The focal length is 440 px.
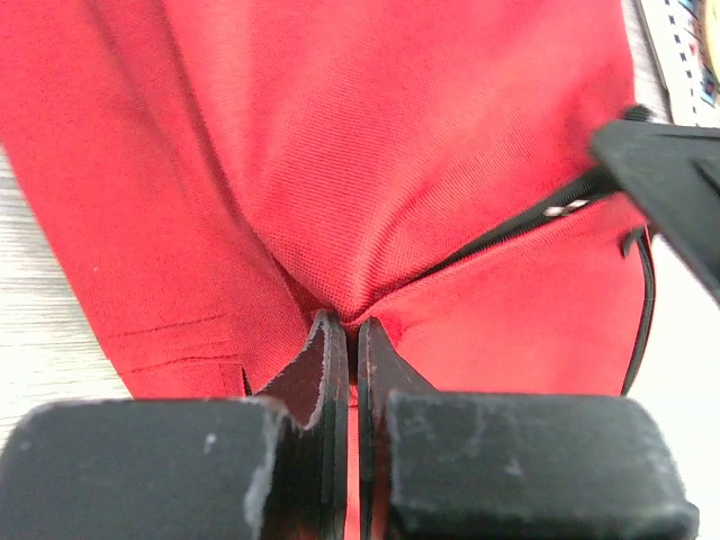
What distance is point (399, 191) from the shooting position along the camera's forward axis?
0.161 metres

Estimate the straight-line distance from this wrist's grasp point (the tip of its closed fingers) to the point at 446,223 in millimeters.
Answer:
59

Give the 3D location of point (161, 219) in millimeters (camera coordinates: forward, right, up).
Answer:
(184, -84, 22)

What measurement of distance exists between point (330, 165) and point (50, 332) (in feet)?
0.532

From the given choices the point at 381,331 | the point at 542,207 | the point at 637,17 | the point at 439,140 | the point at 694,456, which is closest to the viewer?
the point at 381,331

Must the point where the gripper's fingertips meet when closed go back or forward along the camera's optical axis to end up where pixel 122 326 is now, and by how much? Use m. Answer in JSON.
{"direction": "forward", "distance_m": 0.031}

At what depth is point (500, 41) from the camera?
19.8cm

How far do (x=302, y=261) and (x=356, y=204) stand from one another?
2.8cm

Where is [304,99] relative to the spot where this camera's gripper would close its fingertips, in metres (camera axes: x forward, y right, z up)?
(0.007, -0.017, 0.080)

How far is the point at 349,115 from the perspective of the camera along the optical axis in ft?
0.528

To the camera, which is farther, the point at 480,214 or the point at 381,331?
the point at 480,214

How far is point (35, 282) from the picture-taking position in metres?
0.205

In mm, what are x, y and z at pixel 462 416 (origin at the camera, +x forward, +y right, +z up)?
(34, 8, -11)

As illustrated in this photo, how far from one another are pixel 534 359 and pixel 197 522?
254mm

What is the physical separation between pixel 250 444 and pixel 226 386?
0.542ft

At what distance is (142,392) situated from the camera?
0.599 ft

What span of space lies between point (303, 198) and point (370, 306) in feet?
0.142

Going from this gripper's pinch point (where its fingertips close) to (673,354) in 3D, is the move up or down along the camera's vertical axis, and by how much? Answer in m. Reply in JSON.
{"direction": "down", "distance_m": 0.068}

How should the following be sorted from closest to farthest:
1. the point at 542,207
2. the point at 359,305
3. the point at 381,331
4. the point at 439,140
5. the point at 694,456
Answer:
the point at 381,331
the point at 359,305
the point at 439,140
the point at 542,207
the point at 694,456

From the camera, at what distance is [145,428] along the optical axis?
33 mm

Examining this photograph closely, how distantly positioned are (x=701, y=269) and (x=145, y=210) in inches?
8.49

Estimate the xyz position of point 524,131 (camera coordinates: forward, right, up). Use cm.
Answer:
(19.8, 7.4, 6.4)

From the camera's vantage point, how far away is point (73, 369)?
214 millimetres

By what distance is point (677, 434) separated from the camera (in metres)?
0.467

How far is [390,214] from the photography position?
15.9cm

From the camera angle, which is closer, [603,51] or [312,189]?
[312,189]

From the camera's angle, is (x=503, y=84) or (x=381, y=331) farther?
(x=503, y=84)
